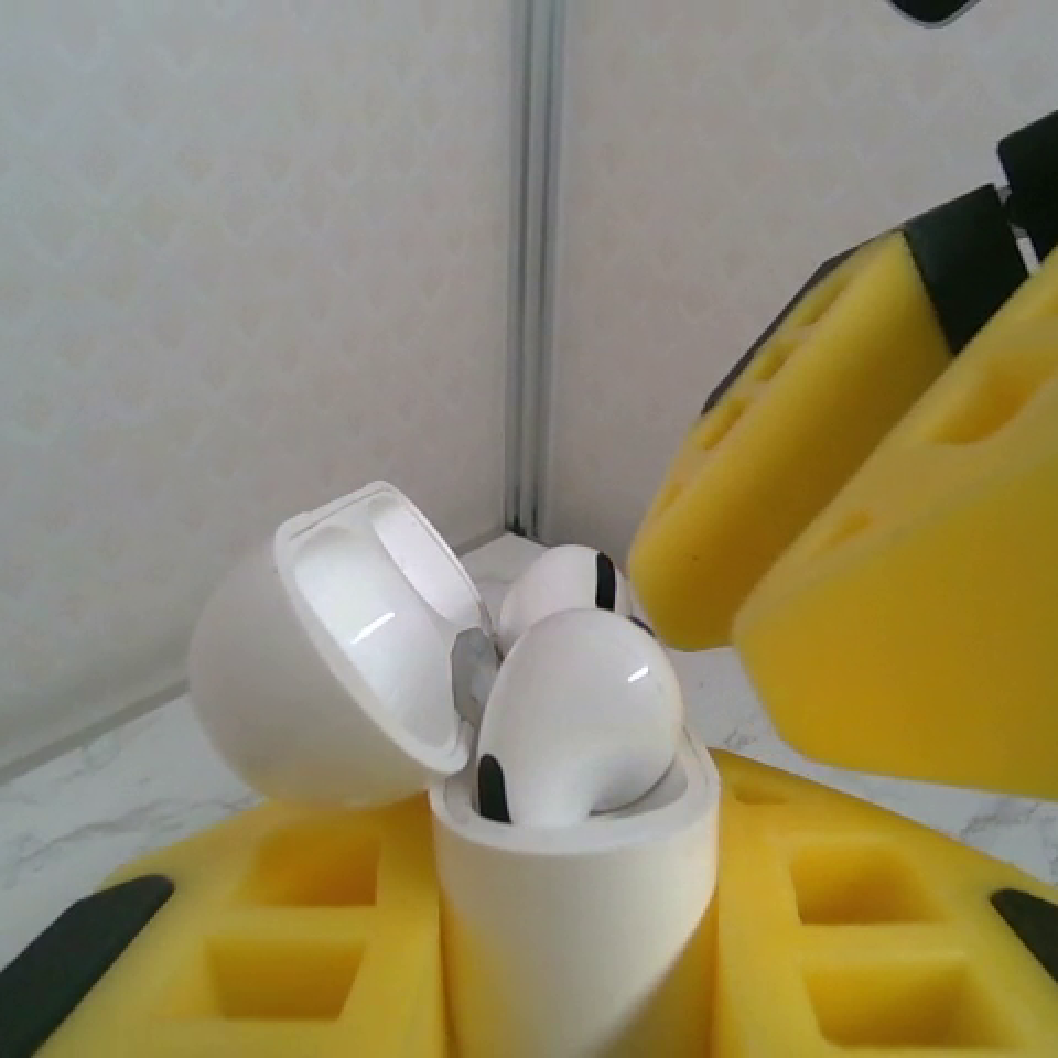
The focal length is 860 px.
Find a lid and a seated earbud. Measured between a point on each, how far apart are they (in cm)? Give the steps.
Lid: at (325, 638), depth: about 5.5 cm
Seated earbud: at (585, 715), depth: about 6.0 cm
Gap in the image plane: about 1.8 cm
Depth gap = 6.0 - 5.5 = 0.5 cm
Straight-line distance = sqrt(gap in the image plane^2 + depth gap^2) = sqrt(1.8^2 + 0.5^2) = 1.9 cm
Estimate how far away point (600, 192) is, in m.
0.802
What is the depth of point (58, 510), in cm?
56.2
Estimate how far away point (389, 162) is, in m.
0.690
